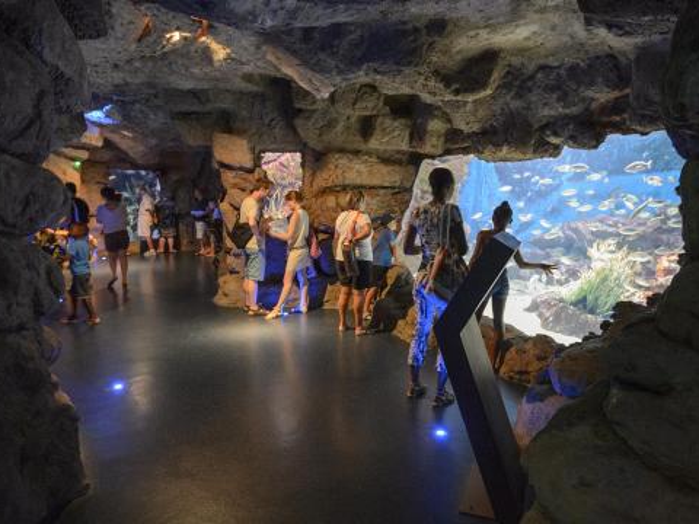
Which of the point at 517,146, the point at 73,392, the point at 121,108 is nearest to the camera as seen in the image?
the point at 73,392

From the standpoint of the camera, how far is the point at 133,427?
4.16m

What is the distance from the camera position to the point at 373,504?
3118 millimetres

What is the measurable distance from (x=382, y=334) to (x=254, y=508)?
4383mm

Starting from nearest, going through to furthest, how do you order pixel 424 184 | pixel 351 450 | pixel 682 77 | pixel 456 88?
pixel 682 77, pixel 351 450, pixel 456 88, pixel 424 184

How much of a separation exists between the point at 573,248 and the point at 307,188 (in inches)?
1252

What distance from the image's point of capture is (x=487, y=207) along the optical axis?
209 feet

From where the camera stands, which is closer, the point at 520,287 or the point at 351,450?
the point at 351,450

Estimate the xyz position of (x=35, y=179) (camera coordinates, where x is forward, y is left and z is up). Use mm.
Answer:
(2945, 1846, 484)

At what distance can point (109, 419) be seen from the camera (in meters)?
4.29

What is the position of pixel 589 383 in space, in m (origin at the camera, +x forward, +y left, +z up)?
(3.01, -1.46, -0.74)

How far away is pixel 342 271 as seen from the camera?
759 cm

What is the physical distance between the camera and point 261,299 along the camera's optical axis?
912 centimetres

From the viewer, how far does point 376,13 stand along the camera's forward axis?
14.0 ft

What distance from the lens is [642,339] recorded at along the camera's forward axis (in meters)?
1.67

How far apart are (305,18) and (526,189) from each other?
61.1 metres

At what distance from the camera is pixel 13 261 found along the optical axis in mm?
2771

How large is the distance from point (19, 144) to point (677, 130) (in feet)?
10.6

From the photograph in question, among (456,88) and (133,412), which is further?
(456,88)

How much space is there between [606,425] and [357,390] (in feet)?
11.6

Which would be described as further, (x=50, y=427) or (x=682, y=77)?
(x=50, y=427)

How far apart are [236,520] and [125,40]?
588cm

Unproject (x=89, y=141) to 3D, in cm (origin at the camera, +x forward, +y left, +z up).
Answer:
(1325, 689, 319)
